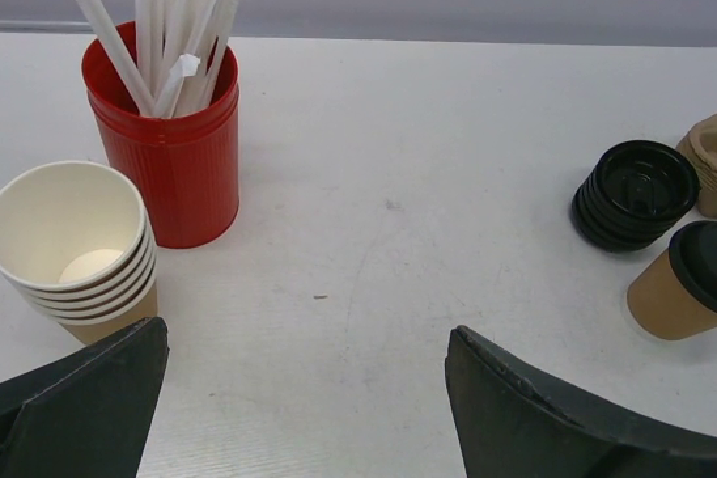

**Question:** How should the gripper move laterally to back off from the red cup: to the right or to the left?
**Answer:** Right.

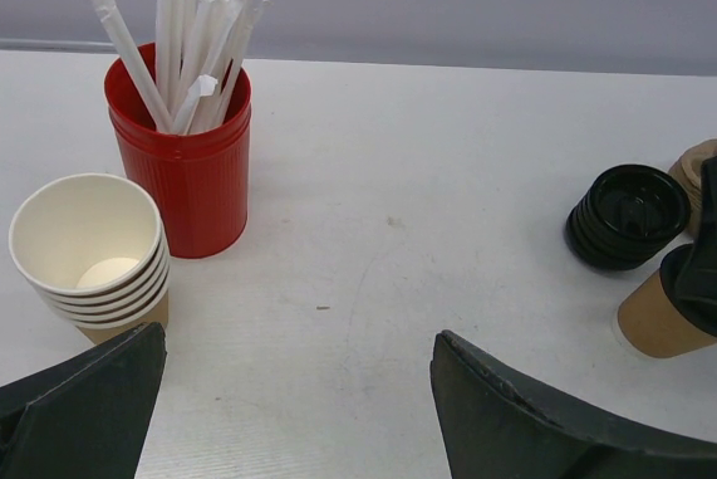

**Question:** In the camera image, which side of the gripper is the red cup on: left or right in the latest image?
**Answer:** Left.

